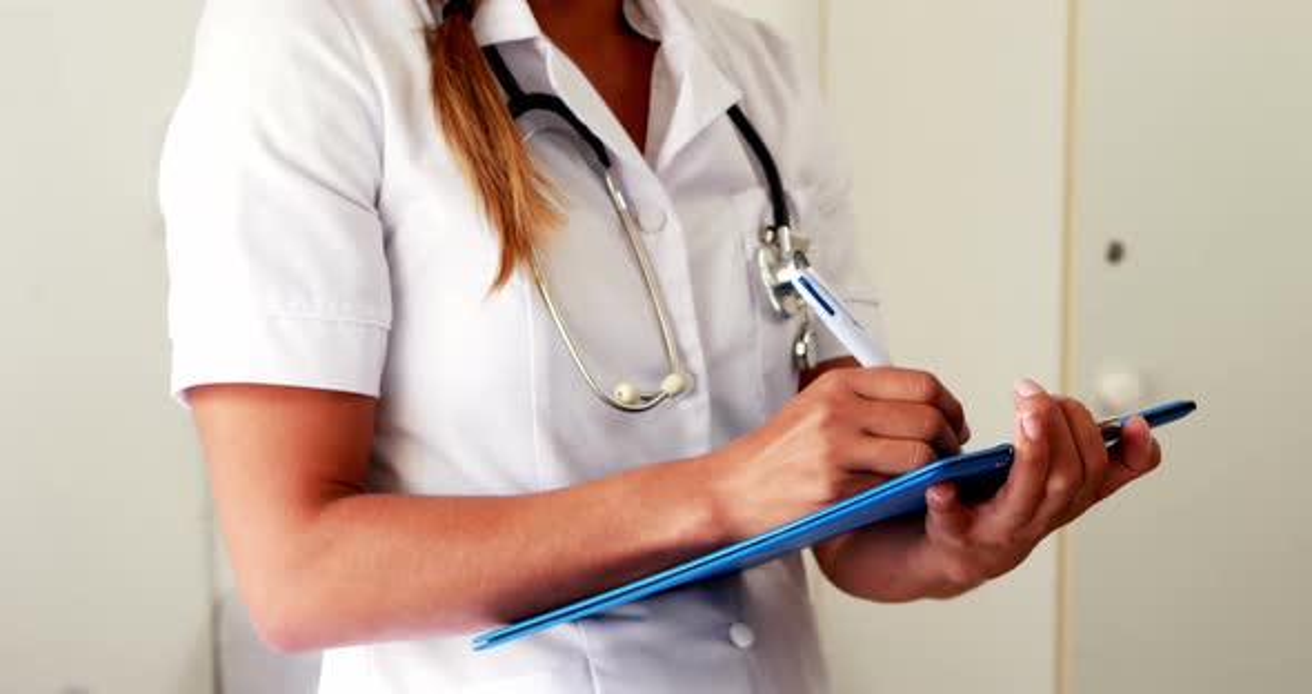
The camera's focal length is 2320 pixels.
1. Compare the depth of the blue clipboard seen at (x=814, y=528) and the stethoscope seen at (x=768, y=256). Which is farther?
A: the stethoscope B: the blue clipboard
A
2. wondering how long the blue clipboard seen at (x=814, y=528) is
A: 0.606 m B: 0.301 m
B
